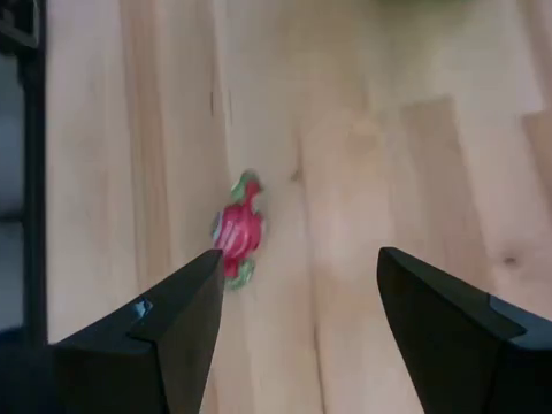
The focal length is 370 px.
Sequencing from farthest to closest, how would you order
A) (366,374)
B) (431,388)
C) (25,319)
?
(25,319)
(366,374)
(431,388)

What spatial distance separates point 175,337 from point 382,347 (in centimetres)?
15.6

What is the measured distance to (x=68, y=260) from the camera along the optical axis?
254mm

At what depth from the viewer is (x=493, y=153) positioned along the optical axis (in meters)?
0.195

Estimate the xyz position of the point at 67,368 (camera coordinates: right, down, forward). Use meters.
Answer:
(-0.021, 0.016, 0.037)

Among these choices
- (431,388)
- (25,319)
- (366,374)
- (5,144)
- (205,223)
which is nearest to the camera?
(431,388)

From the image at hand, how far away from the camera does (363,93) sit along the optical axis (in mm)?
218

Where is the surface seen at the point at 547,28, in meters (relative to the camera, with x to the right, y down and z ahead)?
(0.145, -0.095, 0.197)

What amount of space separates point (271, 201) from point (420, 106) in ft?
0.326

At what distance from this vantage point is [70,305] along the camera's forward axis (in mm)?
248

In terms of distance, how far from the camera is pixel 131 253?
242 millimetres

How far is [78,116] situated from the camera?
0.885 ft

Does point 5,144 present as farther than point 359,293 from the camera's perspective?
Yes

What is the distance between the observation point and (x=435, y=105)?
0.677 feet

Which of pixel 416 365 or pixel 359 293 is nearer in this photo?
pixel 416 365

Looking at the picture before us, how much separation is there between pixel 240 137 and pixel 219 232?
6.6 centimetres

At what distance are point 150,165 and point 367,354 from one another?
176 mm

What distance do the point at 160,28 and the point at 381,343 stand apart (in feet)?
0.819

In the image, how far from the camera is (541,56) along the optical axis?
7.71 inches

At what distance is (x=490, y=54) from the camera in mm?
202

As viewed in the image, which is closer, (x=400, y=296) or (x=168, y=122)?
(x=400, y=296)

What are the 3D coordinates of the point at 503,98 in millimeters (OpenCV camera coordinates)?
(121, -58, 198)

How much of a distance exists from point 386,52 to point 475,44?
47 millimetres
